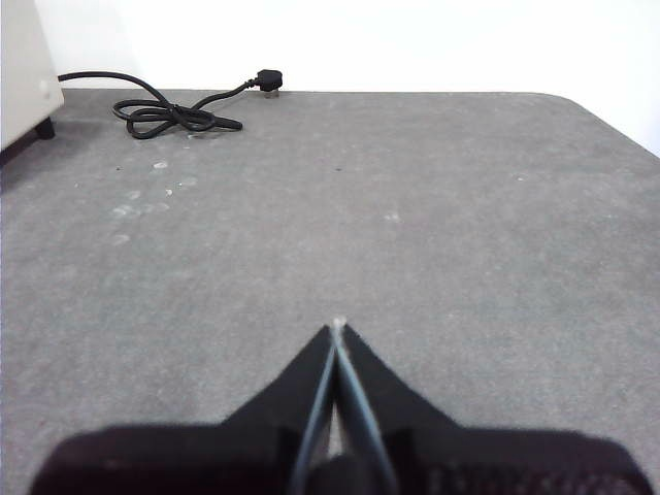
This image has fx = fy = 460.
### Depth reading at the point at (91,35)?
A. 65.8 cm
B. 17.0 cm
C. 33.4 cm
A

### So how far away from us is the point at (616,270) in this picture?
A. 12.2 cm
B. 35.5 cm
C. 20.8 cm
D. 7.2 cm
B

### the depth at the point at (360,44)?
A. 68.6 cm
B. 124.4 cm
C. 225.6 cm
A

